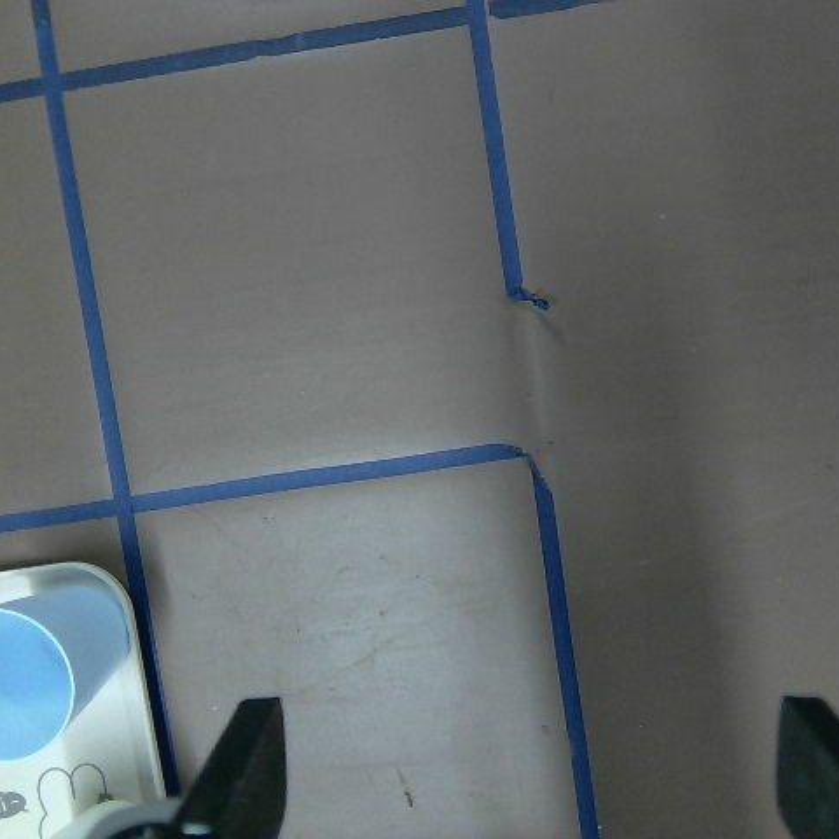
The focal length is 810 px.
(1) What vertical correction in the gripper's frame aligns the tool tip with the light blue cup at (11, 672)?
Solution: 4.4 in down
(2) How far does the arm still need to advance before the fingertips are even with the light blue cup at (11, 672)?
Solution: 10.7 in
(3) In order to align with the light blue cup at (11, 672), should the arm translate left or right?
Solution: Left
